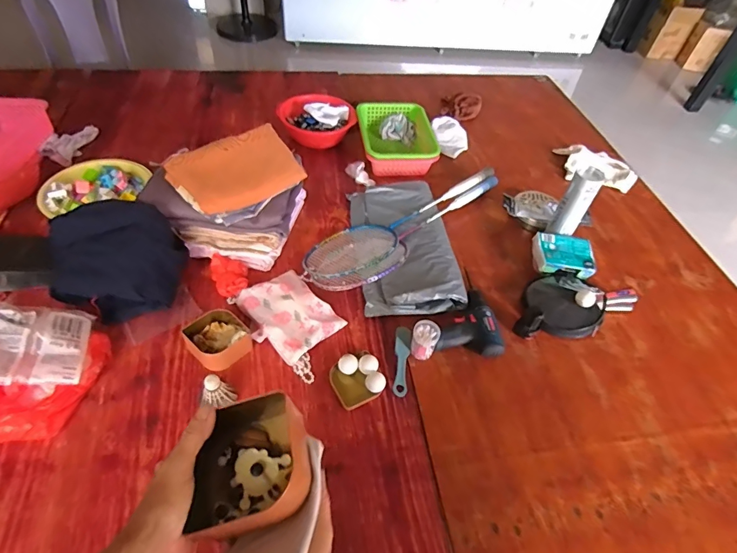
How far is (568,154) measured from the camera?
1.402 meters

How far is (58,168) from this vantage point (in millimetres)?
1126

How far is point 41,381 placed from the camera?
2.436ft

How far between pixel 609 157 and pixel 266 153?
43.97 inches

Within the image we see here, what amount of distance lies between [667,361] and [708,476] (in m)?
0.260

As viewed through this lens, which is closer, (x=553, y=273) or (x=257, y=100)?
(x=553, y=273)

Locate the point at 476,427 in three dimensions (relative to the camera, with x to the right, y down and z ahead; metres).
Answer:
(0.207, 0.289, 0.831)

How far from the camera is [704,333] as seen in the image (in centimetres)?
101.3

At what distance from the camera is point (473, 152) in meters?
1.433

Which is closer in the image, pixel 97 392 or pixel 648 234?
pixel 97 392

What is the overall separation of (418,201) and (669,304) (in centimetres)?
66.8

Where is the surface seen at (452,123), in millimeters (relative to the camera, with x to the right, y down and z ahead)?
(282, -513, 1462)

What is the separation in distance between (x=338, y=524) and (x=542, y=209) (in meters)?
0.933

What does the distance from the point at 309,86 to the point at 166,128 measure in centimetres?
54.4

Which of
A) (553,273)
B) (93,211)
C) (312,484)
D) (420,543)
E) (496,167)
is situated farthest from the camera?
(496,167)

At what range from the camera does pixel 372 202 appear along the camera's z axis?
47.06 inches

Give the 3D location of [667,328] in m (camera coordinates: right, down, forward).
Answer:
(0.704, 0.121, 1.027)

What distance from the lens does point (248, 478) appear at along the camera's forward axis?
39.9 centimetres

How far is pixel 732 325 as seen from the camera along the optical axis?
1016mm

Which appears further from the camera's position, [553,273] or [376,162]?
[376,162]

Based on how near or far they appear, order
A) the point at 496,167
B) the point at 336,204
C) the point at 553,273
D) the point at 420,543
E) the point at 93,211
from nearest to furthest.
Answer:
the point at 420,543 → the point at 93,211 → the point at 553,273 → the point at 336,204 → the point at 496,167

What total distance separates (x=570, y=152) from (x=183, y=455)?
1.428 metres

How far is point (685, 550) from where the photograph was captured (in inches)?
28.33
